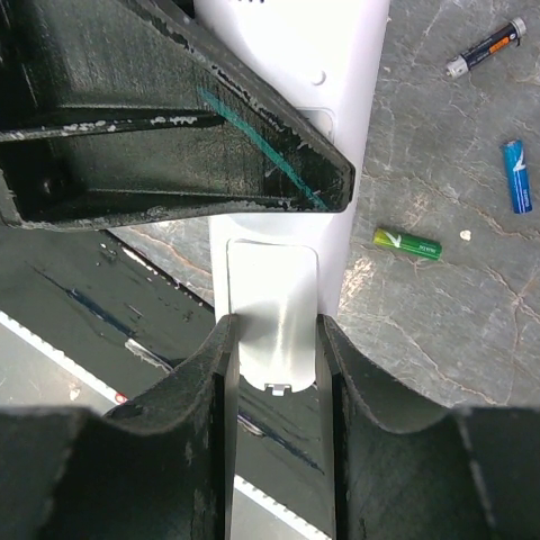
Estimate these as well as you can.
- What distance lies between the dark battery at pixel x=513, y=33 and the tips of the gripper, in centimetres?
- 20.8 cm from the fingertips.
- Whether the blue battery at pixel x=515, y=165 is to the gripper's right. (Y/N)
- Y
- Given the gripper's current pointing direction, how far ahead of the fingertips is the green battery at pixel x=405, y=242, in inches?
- Roughly 4.3 in ahead of the tips.
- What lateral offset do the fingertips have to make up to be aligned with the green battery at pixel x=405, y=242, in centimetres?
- Estimate: 8.0 cm to the right.
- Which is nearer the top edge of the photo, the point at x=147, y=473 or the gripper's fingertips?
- The gripper's fingertips are nearer the top of the photo than the point at x=147, y=473.
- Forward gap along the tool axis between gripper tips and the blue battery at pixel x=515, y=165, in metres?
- 0.123 m along the approach axis.
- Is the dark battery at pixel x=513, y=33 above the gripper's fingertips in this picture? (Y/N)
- Y.
